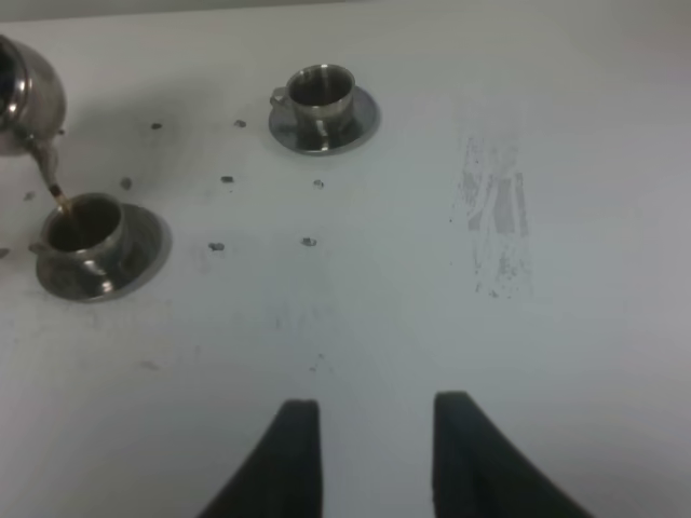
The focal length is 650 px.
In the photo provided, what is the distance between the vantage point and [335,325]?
438 mm

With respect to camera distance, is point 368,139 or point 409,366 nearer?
point 409,366

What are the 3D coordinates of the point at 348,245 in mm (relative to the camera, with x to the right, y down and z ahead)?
(4, -14, 482)

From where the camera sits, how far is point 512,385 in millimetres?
397

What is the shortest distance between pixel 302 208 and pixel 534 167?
18.6 centimetres

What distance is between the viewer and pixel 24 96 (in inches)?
15.26

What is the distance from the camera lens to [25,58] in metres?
0.39

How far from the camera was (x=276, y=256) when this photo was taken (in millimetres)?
483

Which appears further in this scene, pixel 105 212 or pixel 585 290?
pixel 105 212

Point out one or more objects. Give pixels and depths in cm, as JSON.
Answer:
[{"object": "teapot", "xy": [22, 99], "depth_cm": 38.8}]

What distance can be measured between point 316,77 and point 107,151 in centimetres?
19.7

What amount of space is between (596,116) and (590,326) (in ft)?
0.70

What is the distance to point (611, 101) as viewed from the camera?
0.56 metres

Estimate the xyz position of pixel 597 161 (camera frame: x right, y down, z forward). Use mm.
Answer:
(199, -80, 513)

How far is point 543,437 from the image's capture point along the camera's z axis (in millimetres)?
375

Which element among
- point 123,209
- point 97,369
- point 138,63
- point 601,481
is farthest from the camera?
point 138,63

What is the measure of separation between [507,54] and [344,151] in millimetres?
196

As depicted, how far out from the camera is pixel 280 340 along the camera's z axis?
17.11 inches
